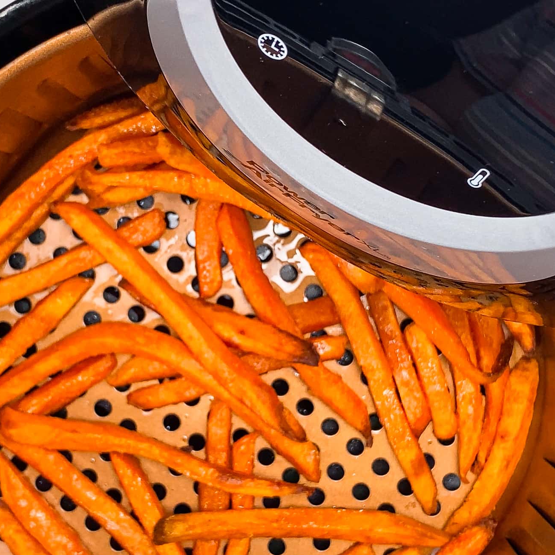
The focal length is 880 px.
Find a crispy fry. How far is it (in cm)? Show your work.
Pixel: (131, 445)
Edge pixels: (1, 417), (305, 491)
Apparent span = √((305 - 1)² + (491 - 417)²) = 313 px
Actual span ≈ 10.2 cm
Depth = focal length × actual span / apparent span = 880 × 10.2 / 313 = 28.7 cm
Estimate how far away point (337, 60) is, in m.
0.187
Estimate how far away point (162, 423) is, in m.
0.309
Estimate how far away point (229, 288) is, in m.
0.311
